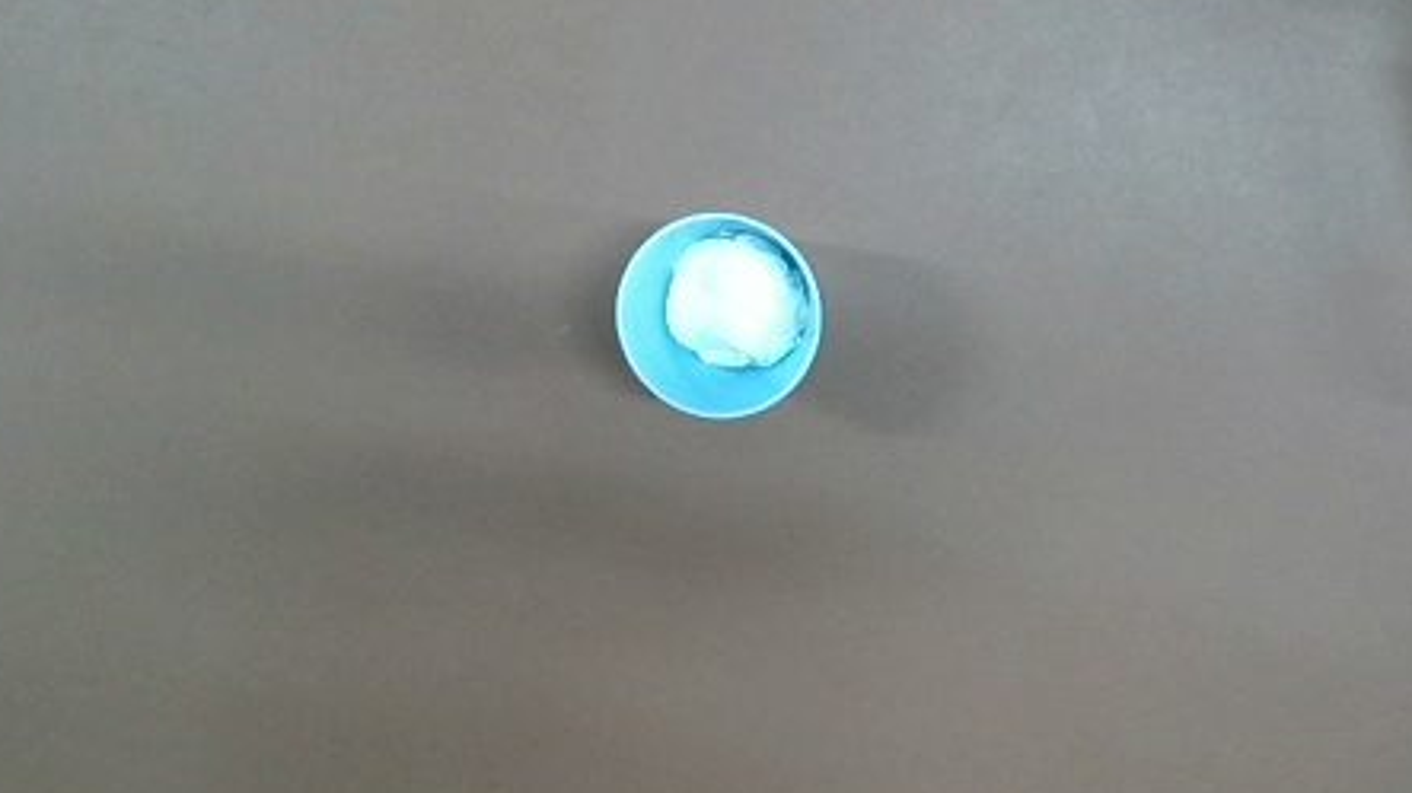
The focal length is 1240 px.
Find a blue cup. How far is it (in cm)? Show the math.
Location: (718, 393)
Opposite edges: (646, 242), (792, 389)
Apparent size = √((792 − 646)² + (389 − 242)²) = 207 px
Real size ≈ 8.7 cm
Depth = focal length × real size / apparent size = 1240 × 8.7 / 207 = 52.1 cm
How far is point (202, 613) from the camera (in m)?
0.58
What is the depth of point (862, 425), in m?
0.55
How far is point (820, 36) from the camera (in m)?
0.52
